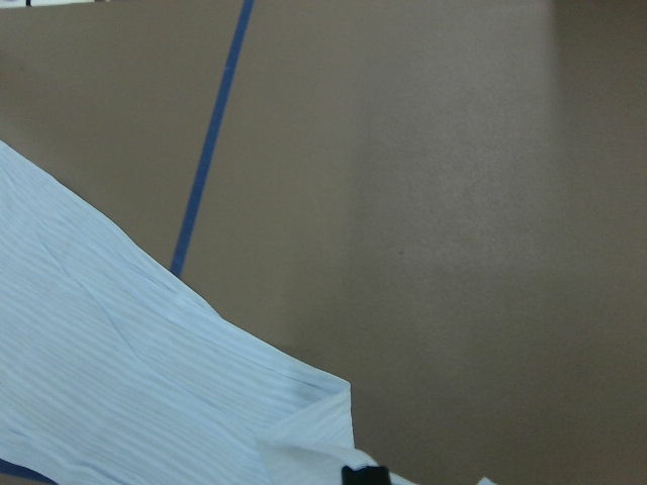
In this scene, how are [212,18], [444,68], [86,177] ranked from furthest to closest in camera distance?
[212,18]
[86,177]
[444,68]

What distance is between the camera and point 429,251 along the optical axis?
0.303 m

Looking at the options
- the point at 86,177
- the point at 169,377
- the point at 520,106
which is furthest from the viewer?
the point at 86,177

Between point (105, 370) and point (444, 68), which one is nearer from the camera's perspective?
point (105, 370)

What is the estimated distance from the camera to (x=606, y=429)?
9.80 inches

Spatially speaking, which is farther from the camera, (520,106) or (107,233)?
(107,233)

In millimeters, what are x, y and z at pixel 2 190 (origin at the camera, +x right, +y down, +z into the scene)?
(-269, -42, 389)

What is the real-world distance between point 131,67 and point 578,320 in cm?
40.2

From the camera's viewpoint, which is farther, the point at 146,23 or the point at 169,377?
the point at 146,23

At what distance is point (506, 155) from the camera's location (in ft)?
1.038

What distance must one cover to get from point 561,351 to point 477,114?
0.168 m

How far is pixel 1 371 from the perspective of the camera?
327 millimetres

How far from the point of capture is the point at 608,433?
0.248 meters

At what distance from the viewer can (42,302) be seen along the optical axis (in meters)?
0.342

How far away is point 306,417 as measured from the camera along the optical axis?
0.895ft

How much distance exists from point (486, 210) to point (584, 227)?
5.9cm

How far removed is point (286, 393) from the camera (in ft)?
0.937

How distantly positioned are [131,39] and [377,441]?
0.396 m

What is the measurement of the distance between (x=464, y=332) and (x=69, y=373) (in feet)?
0.861

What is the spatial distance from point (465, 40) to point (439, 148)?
3.78 inches

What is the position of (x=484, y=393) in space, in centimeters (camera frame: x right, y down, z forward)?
(9.1, 8.7, 26.6)

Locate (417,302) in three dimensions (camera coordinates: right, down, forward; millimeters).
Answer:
(58, 39, 292)

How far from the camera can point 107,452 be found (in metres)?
0.293
